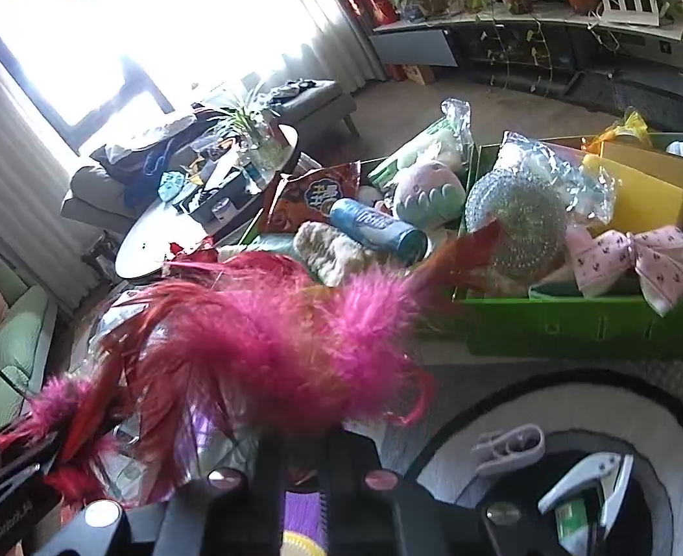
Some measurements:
### Give a pixel on the lilac clip, and its distance along the optical axis in centimetres.
(507, 446), 22.8 centimeters

### How far is the white nail clipper from where the picture was taken?
Maybe 18.2 centimeters.

